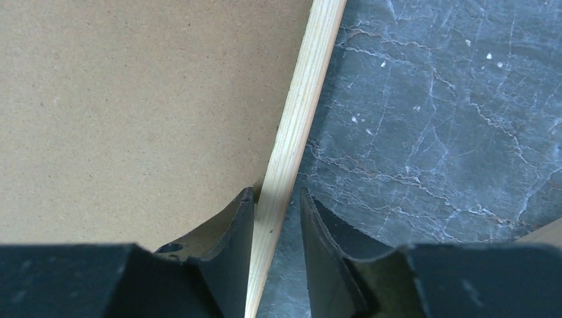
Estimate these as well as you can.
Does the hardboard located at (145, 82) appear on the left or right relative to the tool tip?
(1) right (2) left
(2) left
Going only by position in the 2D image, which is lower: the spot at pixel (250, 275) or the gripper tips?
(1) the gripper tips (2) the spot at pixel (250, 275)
(2) the spot at pixel (250, 275)
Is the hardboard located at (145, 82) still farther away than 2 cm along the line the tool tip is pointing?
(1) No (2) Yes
(2) Yes
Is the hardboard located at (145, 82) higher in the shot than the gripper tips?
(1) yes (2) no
(1) yes
